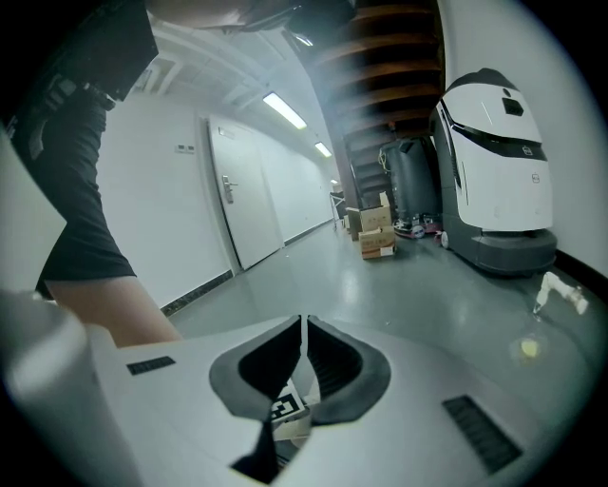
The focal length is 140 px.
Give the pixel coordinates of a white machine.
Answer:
[493,180]

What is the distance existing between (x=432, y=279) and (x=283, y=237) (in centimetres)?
215.2

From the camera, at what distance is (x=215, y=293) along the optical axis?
1.171 meters

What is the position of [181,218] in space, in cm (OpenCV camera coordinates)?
(-114.4, -24.5, 109.9)

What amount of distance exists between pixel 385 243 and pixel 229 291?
4.519 ft

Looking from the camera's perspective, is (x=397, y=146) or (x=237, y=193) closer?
(x=397, y=146)

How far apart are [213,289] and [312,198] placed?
318.9 centimetres

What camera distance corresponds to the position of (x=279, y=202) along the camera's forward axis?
8.091ft

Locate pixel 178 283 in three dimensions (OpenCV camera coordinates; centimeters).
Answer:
(-112.1, 35.2, 101.6)

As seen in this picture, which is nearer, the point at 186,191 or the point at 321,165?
the point at 186,191

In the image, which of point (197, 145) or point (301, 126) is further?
point (301, 126)

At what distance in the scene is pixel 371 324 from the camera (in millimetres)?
499

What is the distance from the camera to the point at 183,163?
42.74 inches

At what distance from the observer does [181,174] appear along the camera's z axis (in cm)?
108.0

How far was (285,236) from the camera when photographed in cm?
251.8

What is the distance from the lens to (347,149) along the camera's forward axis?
5.118ft

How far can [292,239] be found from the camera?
269.8cm

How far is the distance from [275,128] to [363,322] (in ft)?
11.414
